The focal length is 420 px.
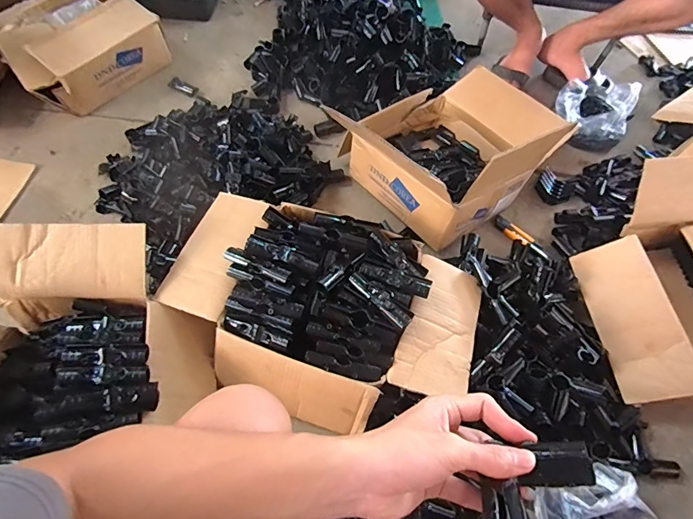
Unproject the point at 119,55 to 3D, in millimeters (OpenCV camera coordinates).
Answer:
(-593, -532, 1094)

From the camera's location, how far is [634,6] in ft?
3.577

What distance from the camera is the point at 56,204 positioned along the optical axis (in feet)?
3.330

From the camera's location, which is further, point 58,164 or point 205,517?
point 58,164

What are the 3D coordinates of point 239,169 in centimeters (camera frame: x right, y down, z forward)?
(-24.0, -20.3, 94.0)

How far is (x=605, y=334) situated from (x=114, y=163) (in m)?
1.187

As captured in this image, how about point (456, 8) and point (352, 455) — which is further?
point (456, 8)

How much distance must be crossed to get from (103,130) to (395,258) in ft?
2.841

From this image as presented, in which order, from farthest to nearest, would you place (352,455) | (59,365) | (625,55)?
(625,55) > (59,365) > (352,455)

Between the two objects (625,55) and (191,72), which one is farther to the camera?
(625,55)

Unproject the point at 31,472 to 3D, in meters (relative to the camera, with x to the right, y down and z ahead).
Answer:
(-0.221, 0.150, 0.290)

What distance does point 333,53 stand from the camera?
1104 mm

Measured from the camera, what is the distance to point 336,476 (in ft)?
0.960

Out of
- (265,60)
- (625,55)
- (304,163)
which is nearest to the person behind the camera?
(304,163)

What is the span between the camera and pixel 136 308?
2.468ft

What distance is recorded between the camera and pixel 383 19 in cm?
110.9

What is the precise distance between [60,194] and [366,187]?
0.755 meters

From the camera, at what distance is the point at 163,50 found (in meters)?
1.184

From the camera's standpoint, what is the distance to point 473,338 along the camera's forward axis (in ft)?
2.496

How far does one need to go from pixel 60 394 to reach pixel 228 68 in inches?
38.68

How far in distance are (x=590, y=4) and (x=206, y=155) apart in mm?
1117

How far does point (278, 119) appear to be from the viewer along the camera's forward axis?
3.568 ft

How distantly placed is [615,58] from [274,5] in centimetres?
114.7
